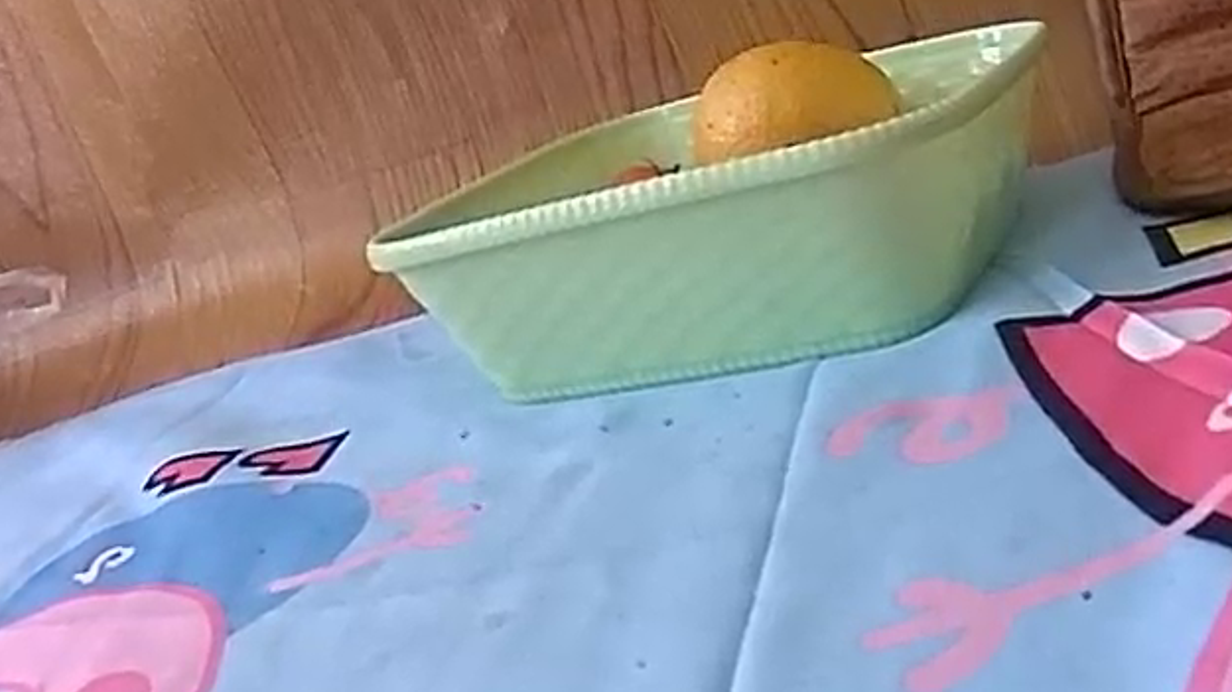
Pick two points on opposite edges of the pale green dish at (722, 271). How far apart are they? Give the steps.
Physical size ≈ 15.5 cm
Edges: (431, 310), (1023, 160)
Apparent size = √((1023 − 431)² + (310 − 160)²) = 611 px
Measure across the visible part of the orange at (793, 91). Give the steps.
Physical size ≈ 5.8 cm
Edges: (693, 117), (882, 69)
Apparent size = √((882 − 693)² + (117 − 69)²) = 195 px
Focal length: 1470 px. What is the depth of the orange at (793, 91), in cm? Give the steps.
Distance = focal length × physical size ÷ apparent size = 1470 × 5.8 ÷ 195 = 43.7 cm
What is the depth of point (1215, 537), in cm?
21.5
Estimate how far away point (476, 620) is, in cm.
27.7
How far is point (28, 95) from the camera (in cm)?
57.1
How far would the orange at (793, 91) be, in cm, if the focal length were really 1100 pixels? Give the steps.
Distance = focal length × physical size ÷ apparent size = 1100 × 5.8 ÷ 195 = 32.7 cm
